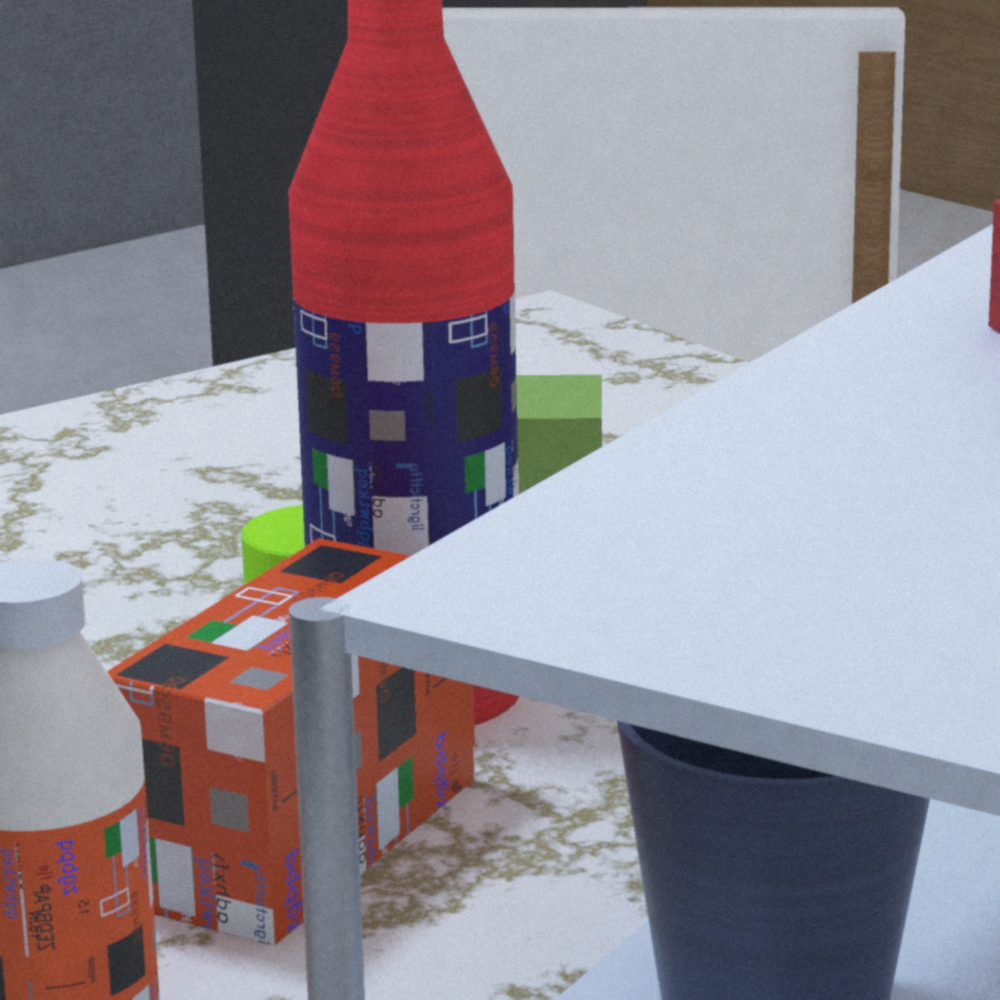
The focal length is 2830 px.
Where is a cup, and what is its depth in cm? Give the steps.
Location: (768, 872)
Opposite edges: (639, 860), (906, 913)
Apparent size = √((906 − 639)² + (913 − 860)²) = 272 px
Real size ≈ 7.3 cm
Depth = focal length × real size ÷ apparent size = 2830 × 7.3 ÷ 272 = 76.0 cm
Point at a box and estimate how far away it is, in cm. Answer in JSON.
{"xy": [246, 748], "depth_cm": 83.0}
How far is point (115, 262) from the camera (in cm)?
463.8
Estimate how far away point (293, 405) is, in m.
1.326
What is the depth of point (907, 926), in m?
0.837
